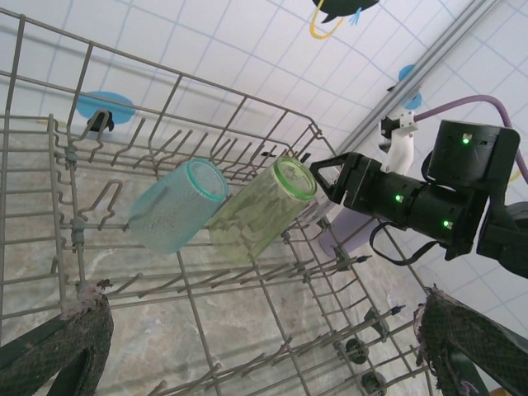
To push the rack wheel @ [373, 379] off the farther of the photo's left and right edges, which side of it do I poke, left or right?
A) right
B) left
=> A
Putting the rack wheel and the translucent lime green tumbler in a lunchbox without changing their sideways order in the image, on which side does the translucent lime green tumbler end up: left or right?
A) right
B) left
=> B
If objects were handed over in order from the top of the image to the bottom, which of the rack wheel or the translucent lime green tumbler would be handed over last?
A) the translucent lime green tumbler
B) the rack wheel
=> B
